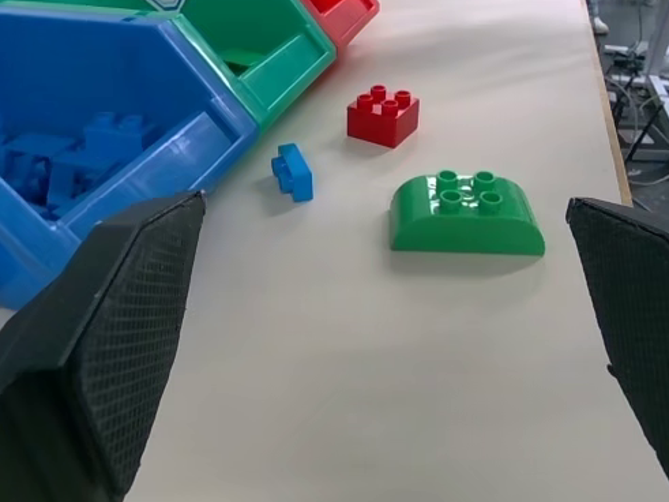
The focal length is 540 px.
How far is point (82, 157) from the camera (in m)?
0.262
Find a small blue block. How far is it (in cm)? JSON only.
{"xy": [292, 172], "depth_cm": 25.7}
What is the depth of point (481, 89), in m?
0.372
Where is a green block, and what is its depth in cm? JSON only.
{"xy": [450, 213], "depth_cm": 22.1}
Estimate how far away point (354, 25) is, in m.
0.403
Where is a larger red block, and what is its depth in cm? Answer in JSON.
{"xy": [383, 120], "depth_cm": 30.5}
